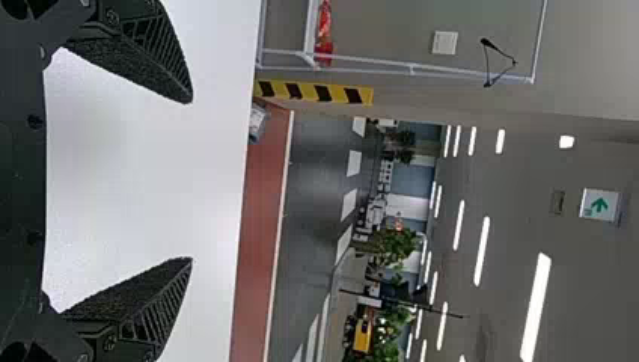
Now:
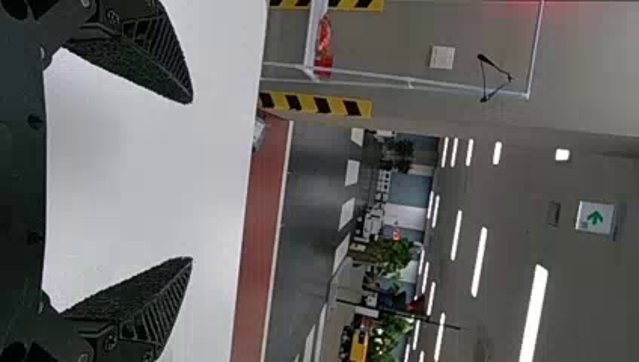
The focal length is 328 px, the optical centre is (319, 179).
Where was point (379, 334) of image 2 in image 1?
[381, 323]
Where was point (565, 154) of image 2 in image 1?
[570, 141]
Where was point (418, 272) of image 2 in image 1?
[420, 262]
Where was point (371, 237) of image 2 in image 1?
[374, 228]
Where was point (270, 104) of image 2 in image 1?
[270, 93]
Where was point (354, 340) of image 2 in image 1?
[358, 329]
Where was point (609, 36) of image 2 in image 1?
[617, 18]
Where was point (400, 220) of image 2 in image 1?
[402, 211]
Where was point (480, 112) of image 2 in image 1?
[483, 98]
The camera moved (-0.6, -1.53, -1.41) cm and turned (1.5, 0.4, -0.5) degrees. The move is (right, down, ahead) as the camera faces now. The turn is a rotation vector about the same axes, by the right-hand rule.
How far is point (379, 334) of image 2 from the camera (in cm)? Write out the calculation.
Match in image 1: (381, 323)
Lens distortion: small
Corrected for the turn = (381, 323) rotated by (-1.5, -0.4, 0.5) degrees = (378, 334)
Disparity in x = 378 − 379 = -1 px, too small to triangulate
Estimated depth ≈ 1051.3 cm
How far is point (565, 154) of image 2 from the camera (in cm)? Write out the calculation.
Match in image 1: (570, 141)
Lens distortion: small
Corrected for the turn = (570, 141) rotated by (-1.5, -0.4, 0.5) degrees = (566, 152)
Disparity in y = 152 − 154 = -2 px, too small to triangulate
Estimated depth ≈ 336.8 cm
